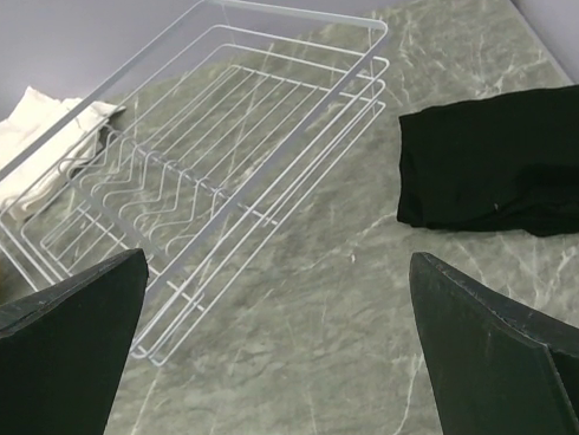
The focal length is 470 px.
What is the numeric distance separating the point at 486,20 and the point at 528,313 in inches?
23.96

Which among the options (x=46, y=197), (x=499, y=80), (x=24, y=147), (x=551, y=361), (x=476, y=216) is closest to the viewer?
(x=551, y=361)

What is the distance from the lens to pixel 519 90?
506 mm

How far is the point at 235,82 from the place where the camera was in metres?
0.690

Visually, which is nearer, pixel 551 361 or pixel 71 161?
pixel 551 361

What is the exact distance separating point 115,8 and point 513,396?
0.748 metres

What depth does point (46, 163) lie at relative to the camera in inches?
26.20

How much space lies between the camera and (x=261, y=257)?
0.484 m

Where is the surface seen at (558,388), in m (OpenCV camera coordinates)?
(0.038, 0.024, 0.065)

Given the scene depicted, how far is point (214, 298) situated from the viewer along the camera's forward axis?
0.471m

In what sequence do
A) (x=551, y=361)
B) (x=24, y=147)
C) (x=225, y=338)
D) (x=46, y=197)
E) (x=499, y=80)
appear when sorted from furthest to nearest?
(x=24, y=147) > (x=46, y=197) > (x=499, y=80) > (x=225, y=338) > (x=551, y=361)

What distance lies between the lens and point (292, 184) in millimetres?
527

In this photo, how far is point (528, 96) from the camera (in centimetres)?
46.4

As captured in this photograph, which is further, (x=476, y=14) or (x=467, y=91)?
(x=476, y=14)

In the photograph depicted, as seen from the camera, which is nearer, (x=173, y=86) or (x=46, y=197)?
(x=46, y=197)

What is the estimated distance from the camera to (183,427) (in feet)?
1.323

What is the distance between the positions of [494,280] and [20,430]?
1.241 ft

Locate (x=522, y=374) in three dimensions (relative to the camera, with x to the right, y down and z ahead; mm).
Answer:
(38, 26, 76)

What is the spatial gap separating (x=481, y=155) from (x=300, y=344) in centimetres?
24.3

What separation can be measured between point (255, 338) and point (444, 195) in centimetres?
21.7

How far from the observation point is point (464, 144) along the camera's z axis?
0.451m

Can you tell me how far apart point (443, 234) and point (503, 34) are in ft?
0.997

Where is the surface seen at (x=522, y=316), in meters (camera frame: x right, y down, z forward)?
(0.046, 0.019, 0.092)
